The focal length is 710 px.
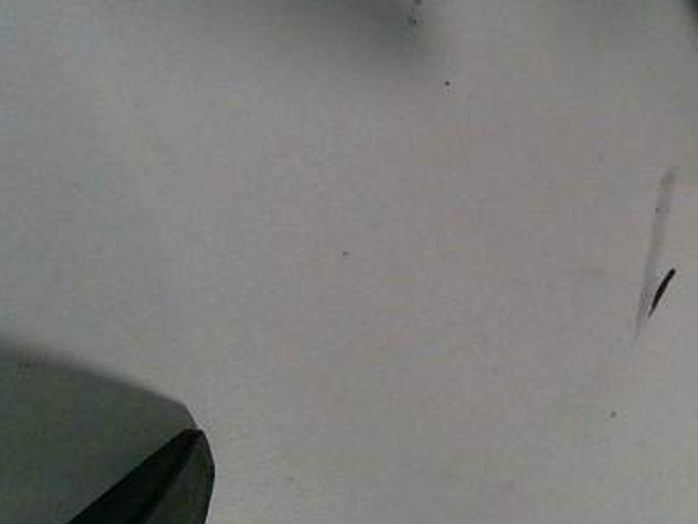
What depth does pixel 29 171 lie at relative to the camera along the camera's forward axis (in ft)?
0.283

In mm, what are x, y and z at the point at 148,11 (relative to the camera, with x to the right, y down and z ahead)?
(-24, -31, 90)

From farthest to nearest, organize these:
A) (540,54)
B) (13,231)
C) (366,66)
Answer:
(540,54) > (366,66) > (13,231)

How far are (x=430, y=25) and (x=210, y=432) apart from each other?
0.073 metres

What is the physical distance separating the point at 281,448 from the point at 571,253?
0.244 ft

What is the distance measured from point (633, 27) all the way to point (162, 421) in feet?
0.398

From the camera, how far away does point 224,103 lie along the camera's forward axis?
0.098 metres

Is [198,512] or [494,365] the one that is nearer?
[198,512]

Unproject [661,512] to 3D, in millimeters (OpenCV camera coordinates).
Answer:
(89, 71, 191)

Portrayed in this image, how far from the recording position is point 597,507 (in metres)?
0.171

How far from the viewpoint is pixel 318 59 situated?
0.345ft

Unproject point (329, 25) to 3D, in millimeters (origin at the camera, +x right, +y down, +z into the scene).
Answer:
(-3, -34, 105)

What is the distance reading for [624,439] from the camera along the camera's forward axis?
17.3 cm

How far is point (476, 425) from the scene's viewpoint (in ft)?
0.454

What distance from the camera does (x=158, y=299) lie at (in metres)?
0.097

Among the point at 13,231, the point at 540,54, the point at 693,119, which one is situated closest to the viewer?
the point at 13,231

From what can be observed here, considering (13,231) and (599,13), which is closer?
(13,231)

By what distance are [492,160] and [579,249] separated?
35 millimetres

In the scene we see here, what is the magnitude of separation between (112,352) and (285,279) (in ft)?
0.086

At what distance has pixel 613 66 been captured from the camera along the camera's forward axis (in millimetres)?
145

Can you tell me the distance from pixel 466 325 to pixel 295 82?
5.5cm

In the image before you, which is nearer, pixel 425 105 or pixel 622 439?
pixel 425 105

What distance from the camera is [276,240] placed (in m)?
0.106
